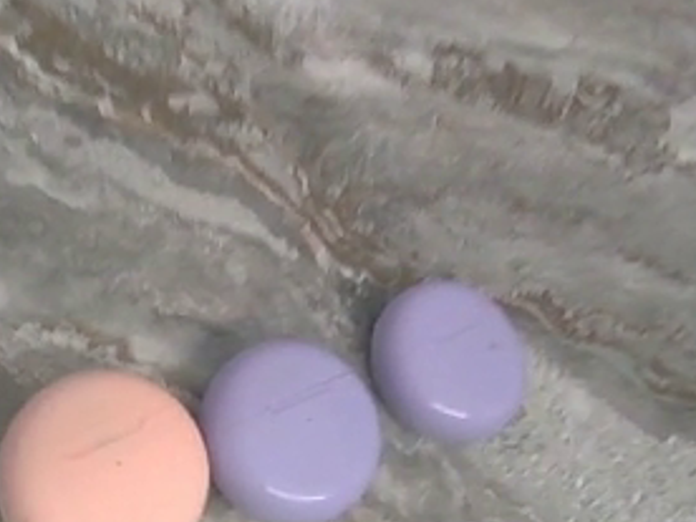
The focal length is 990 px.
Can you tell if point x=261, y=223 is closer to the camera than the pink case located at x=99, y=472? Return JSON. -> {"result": false}
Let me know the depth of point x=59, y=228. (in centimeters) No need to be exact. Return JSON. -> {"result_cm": 27}
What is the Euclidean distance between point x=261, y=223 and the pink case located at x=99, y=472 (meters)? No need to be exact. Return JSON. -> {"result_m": 0.10}
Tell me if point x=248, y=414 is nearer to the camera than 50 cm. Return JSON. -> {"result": true}
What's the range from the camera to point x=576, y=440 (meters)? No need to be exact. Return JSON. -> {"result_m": 0.32}
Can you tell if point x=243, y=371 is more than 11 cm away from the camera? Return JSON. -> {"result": true}
